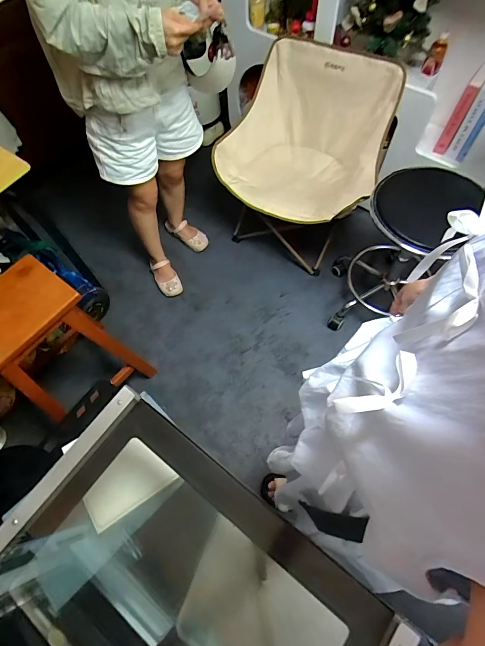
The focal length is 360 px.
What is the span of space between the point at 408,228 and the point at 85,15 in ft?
3.468

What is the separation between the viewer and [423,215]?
3.960 feet

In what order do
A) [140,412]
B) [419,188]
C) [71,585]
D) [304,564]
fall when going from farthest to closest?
[419,188] → [71,585] → [140,412] → [304,564]

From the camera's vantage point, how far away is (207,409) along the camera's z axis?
138.2 centimetres

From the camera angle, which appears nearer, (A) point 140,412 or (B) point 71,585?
(A) point 140,412

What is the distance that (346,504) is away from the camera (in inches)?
16.98

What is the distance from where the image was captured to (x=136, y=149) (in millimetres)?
1185

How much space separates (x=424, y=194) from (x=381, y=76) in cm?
54.5

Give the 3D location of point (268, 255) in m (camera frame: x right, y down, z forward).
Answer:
(0.124, -0.326, 1.743)

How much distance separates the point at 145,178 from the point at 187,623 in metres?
1.277

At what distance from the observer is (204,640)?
74.4 cm

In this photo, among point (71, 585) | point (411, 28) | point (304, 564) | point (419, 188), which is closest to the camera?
point (304, 564)

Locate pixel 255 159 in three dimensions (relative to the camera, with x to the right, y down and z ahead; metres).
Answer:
(0.057, -0.705, 1.553)

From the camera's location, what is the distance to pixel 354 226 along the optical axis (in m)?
1.726

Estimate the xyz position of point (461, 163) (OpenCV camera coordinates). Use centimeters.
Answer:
(88.9, -64.8, 146.9)

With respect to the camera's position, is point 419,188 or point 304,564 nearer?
point 304,564

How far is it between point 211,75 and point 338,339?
3.498ft

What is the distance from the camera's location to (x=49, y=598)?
773mm

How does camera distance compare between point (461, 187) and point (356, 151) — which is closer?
point (461, 187)

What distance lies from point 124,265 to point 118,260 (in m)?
0.038

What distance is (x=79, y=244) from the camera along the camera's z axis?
1733 millimetres

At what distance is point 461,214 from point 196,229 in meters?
1.629

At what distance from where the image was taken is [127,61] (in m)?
0.876
